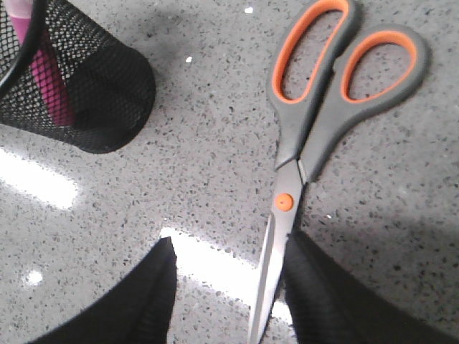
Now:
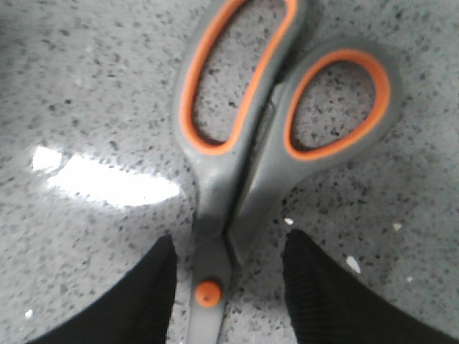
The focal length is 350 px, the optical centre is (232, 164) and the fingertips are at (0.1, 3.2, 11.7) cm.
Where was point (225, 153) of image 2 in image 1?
[300, 101]
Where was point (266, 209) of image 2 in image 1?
[327, 142]
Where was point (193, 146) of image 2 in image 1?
[280, 99]
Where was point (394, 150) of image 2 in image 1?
[431, 101]
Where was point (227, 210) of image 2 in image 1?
[300, 142]
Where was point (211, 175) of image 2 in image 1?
[289, 117]
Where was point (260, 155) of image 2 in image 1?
[324, 102]
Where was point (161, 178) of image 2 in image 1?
[258, 128]
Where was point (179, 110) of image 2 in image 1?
[272, 79]
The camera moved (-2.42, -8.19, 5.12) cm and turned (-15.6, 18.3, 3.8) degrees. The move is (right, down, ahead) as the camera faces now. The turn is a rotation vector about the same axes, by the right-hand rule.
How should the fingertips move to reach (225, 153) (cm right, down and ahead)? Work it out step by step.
Same point in image 1: (300, 101)
Lens distortion: small
With the camera's turn undone = (300, 101) rotated by (15.6, -18.3, -3.8) degrees = (179, -6)
Disparity in y = -6 - 153 = -159 px
Pixels from centre = -6 - 164 = -170 px
Depth = (focal length · move down - pixels from centre · move ahead) / disparity = (350 · (-8.19) - (-170) · 5.12) / (-159) = (-2866.5 - (-870.4)) / (-159) = -1996.1 / (-159) = 12.6 cm
Right of the camera = (x - centre x) · depth / focal length = (225 - 232) · 12.6 / 350 = -0.3 cm
Down from the camera = (y - centre y) · depth / focal length = (153 - 164) · 12.6 / 350 = -0.4 cm
Offset = (right, down, depth) - fingertips = (-0.3, -0.4, 12.6) - (0.1, 3.2, 11.7) = (-0.4, -3.6, 0.9) cm
Between the fingers? no
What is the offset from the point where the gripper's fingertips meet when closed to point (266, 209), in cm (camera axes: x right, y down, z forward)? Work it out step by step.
Same point in image 1: (327, 142)
Lens distortion: small
With the camera's turn undone = (327, 142) rotated by (15.6, -18.3, -3.8) degrees = (209, 41)
Disparity in y = 41 - 209 = -168 px
Pixels from centre = 41 - 164 = -123 px
Depth = (focal length · move down - pixels from centre · move ahead) / disparity = (350 · (-8.19) - (-123) · 5.12) / (-168) = (-2866.5 - (-629.76)) / (-168) = -2236.74 / (-168) = 13.3 cm
Right of the camera = (x - centre x) · depth / focal length = (266 - 232) · 13.3 / 350 = 1.3 cm
Down from the camera = (y - centre y) · depth / focal length = (209 - 164) · 13.3 / 350 = 1.7 cm
Offset = (right, down, depth) - fingertips = (1.3, 1.7, 13.3) - (0.1, 3.2, 11.7) = (1.2, -1.5, 1.6) cm
Between the fingers? no
